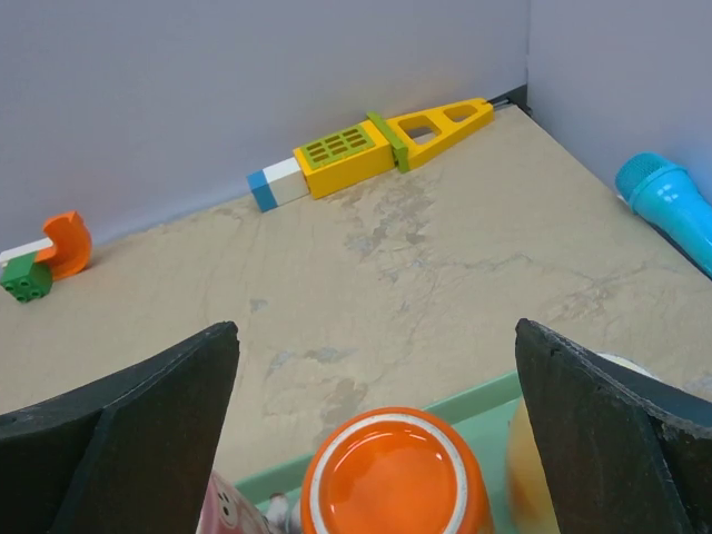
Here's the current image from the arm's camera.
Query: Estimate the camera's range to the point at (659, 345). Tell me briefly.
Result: The point at (659, 345) is at a depth of 31.5 cm.
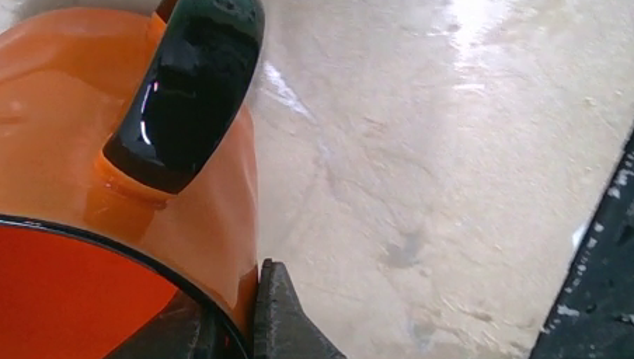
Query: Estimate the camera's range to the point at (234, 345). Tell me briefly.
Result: The point at (234, 345) is at a depth of 11.2 cm.
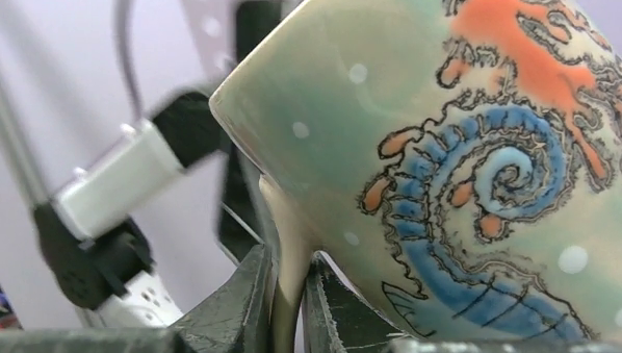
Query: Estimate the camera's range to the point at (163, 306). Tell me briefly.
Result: The point at (163, 306) is at a depth of 50.4 cm.
